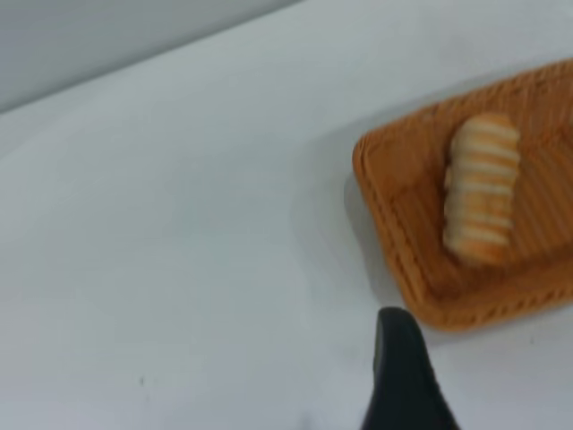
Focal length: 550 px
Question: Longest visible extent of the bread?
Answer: around 14.6 cm

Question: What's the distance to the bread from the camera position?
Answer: The depth is 50.7 cm.

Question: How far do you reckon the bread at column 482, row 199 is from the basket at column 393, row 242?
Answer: Just about 10.1 cm.

